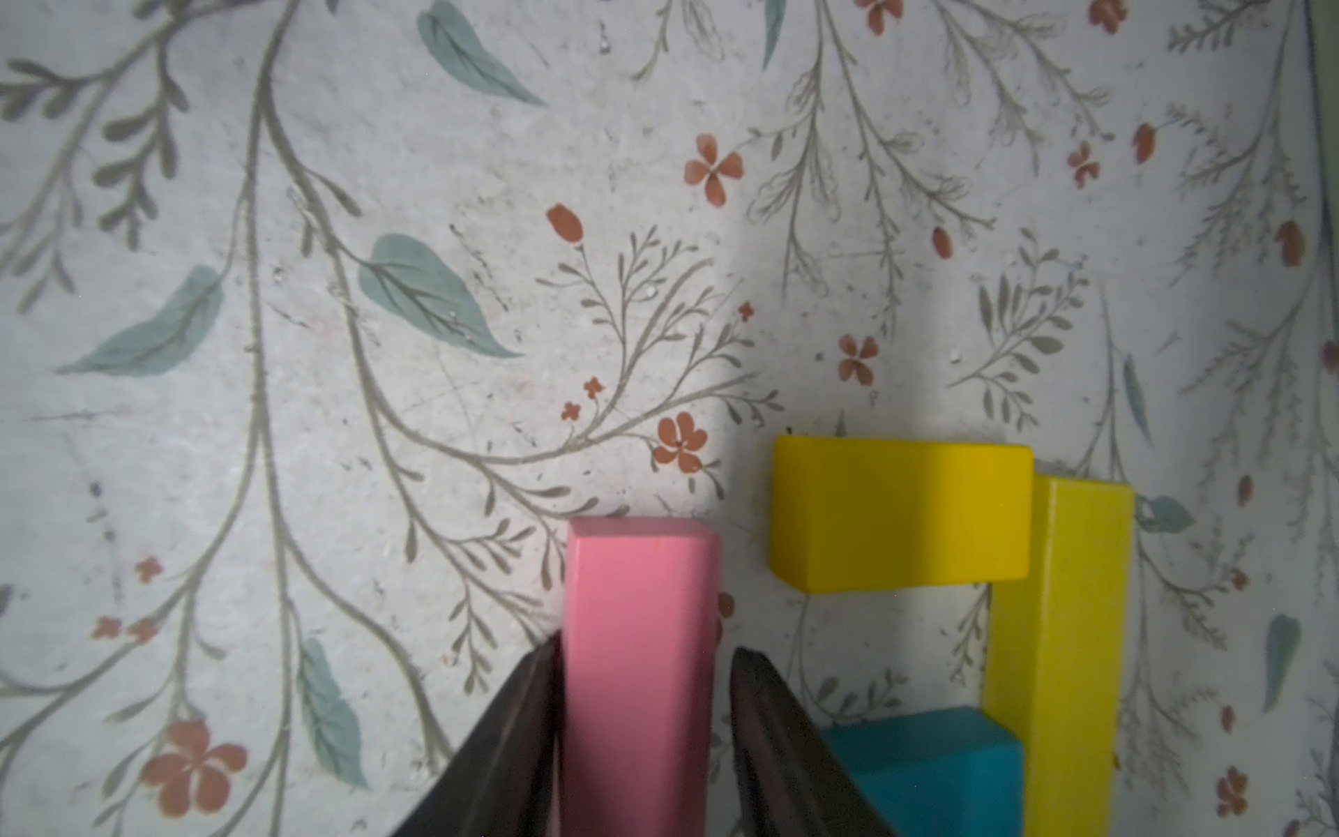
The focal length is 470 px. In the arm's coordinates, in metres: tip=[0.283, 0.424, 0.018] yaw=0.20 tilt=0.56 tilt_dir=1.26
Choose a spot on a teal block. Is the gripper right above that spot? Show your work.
Teal block: pixel (933, 767)
Going straight down, the gripper lands at: (653, 677)
Gap right in the image ≈ 0.064 m
Gap up in the image ≈ -0.024 m
Image right, in the arm's axes = (cos(yaw), sin(yaw)) = (cos(0.20), sin(0.20)) = (0.980, 0.199)
Image up, in the arm's axes = (-sin(yaw), cos(yaw)) = (-0.199, 0.980)
Move = gap right × image right + gap up × image up = 0.064 × (0.980, 0.199) + (-0.024) × (-0.199, 0.980) = (0.067, -0.011) m
Goal = tip + move = (0.283, 0.424) + (0.067, -0.011) = (0.350, 0.413) m
Distance to move = √(0.067² + (-0.011)²) = 0.068 m
Lined up (within 0.02 m)? 0.068 ≥ 0.02, so no
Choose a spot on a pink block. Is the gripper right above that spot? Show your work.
Pink block: pixel (637, 579)
Going straight down, the gripper lands at: (653, 677)
Gap right in the image ≈ -0.007 m
Gap up in the image ≈ 0.023 m
Image right, in the arm's axes = (cos(yaw), sin(yaw)) = (cos(0.20), sin(0.20)) = (0.980, 0.199)
Image up, in the arm's axes = (-sin(yaw), cos(yaw)) = (-0.199, 0.980)
Move = gap right × image right + gap up × image up = -0.007 × (0.980, 0.199) + 0.023 × (-0.199, 0.980) = (-0.011, 0.021) m
Goal = tip + move = (0.283, 0.424) + (-0.011, 0.021) = (0.272, 0.445) m
Distance to move = √((-0.011)² + 0.021²) = 0.024 m
Lined up (within 0.02 m)? 0.024 ≥ 0.02, so no
